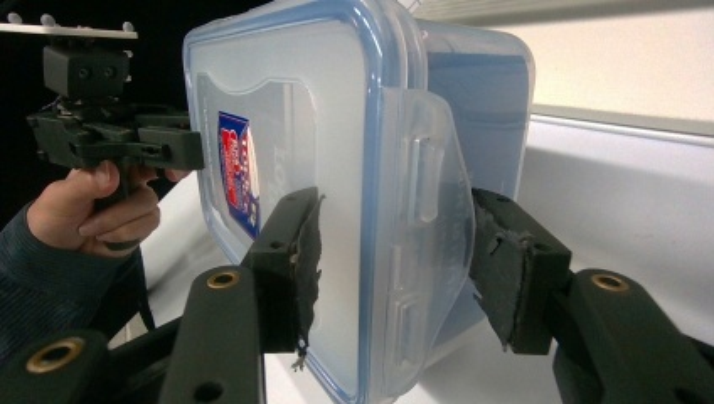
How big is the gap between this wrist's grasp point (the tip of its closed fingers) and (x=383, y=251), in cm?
2.2

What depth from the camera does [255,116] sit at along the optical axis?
16.8 cm

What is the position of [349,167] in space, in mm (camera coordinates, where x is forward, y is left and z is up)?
(93, 2, 9)

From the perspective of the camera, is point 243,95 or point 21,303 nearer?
point 243,95

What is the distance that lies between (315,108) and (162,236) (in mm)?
408

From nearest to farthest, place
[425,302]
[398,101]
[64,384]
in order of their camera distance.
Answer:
[64,384] → [398,101] → [425,302]

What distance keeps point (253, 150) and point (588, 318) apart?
15.2cm

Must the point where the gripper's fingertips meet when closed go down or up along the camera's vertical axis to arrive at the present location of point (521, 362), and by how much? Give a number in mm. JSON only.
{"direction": "down", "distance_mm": 60}

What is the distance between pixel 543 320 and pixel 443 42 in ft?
0.24

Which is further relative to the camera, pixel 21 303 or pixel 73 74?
pixel 21 303

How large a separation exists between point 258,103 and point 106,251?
213 millimetres

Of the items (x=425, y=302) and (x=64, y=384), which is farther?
(x=425, y=302)

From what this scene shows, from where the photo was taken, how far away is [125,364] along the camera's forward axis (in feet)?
0.20

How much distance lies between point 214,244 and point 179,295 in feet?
0.18

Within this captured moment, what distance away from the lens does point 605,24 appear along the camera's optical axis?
0.740 feet

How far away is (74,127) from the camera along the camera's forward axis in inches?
8.53

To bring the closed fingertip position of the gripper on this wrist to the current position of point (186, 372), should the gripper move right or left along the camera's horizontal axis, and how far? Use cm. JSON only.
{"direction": "left", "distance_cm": 3.1}

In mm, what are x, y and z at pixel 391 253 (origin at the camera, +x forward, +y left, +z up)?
(91, -9, -13)

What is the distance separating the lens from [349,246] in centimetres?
9.7

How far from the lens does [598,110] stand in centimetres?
19.6

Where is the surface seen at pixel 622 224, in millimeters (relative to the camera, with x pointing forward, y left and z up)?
(165, -122, -10)

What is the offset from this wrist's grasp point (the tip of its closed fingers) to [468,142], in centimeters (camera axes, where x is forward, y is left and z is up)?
(0.8, -2.8, 2.8)

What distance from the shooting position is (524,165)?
0.21 m

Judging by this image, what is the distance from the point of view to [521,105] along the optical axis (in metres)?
0.14

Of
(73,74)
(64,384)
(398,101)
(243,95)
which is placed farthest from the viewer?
(73,74)

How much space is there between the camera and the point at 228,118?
196mm

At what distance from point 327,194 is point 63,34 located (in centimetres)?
23.0
